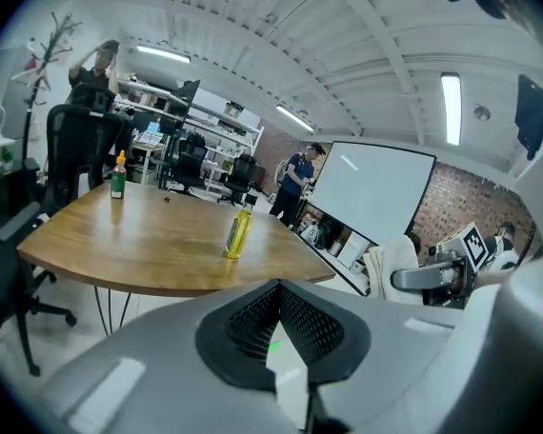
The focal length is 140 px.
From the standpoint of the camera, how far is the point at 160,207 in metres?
0.509

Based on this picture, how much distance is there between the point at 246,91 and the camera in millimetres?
3094

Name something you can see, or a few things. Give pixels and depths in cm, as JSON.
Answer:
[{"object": "bottle", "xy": [237, 234], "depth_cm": 41.2}]

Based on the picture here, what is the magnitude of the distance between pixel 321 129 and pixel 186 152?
3.983 m

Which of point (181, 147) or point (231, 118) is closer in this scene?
point (181, 147)

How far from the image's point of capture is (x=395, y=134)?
7.169 ft

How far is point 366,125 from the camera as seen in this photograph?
257.4 cm

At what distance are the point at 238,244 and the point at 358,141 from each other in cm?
388.3

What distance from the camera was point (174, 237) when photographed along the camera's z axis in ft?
1.314

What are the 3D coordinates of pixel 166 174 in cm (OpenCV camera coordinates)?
(-152.5, -59.3, 177.9)

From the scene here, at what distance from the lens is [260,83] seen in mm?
2678

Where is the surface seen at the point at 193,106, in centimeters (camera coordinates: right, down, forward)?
(-181.7, -251.5, 256.3)

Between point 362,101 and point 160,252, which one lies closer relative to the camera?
point 160,252

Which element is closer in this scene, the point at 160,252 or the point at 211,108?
the point at 160,252

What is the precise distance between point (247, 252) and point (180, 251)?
215 mm

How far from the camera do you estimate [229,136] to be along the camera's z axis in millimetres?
3069

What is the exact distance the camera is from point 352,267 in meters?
2.355

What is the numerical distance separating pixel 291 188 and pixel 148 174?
8.760 feet
